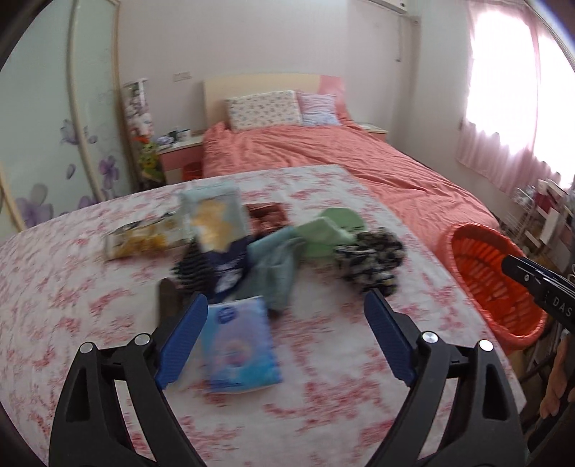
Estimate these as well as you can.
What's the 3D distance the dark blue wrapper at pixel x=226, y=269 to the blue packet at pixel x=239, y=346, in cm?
6.8cm
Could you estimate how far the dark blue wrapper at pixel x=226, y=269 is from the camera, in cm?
18.8cm
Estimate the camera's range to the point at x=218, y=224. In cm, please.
18.8cm
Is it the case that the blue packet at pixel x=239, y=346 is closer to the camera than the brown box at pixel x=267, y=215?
yes
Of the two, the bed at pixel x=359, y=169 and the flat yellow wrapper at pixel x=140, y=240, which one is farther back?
the bed
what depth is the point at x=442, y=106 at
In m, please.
1.896m
